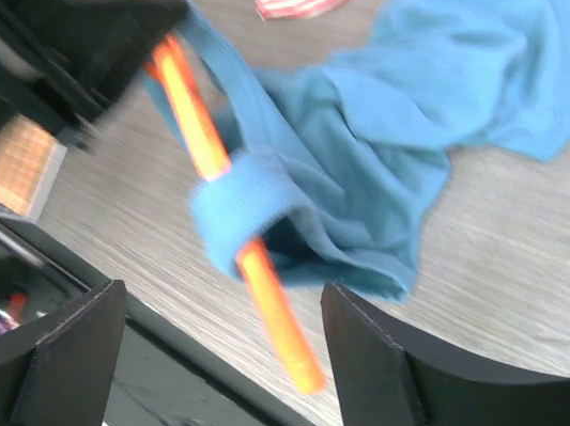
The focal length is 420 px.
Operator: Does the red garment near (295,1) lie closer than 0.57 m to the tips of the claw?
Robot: yes
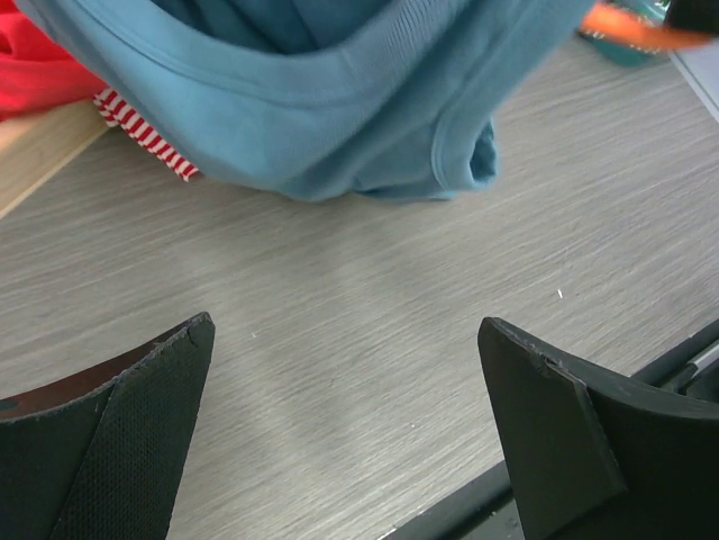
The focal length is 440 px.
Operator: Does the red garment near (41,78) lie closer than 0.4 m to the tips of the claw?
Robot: yes
